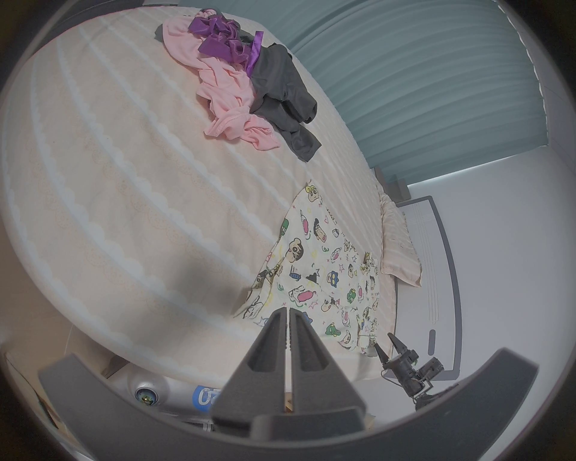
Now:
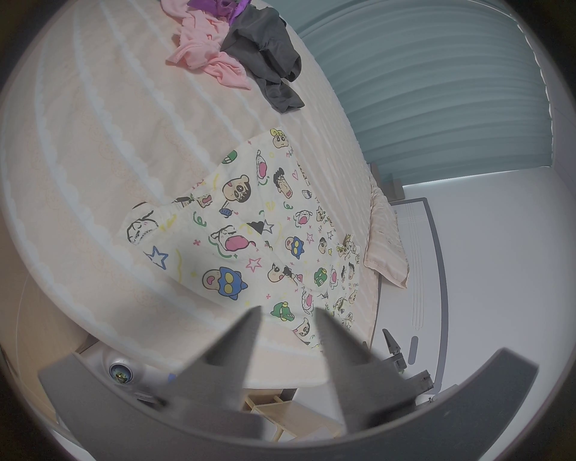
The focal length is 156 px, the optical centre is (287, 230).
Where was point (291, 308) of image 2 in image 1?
[336, 326]
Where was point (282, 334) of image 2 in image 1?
[331, 346]
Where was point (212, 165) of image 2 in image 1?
[275, 237]
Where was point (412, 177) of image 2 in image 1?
[415, 176]
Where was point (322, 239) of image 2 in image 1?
[350, 265]
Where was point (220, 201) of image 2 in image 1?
[288, 267]
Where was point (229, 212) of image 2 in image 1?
[299, 276]
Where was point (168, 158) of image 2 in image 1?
[245, 243]
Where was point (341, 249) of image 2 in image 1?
[363, 268]
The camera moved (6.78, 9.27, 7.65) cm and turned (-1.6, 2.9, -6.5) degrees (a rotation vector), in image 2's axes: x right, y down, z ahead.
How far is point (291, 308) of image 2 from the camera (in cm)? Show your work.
Match in image 1: (336, 326)
Lens distortion: too large to triangulate
Depth: about 27.1 cm
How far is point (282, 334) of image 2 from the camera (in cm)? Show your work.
Match in image 1: (331, 346)
Lens distortion: too large to triangulate
Depth: about 25.5 cm
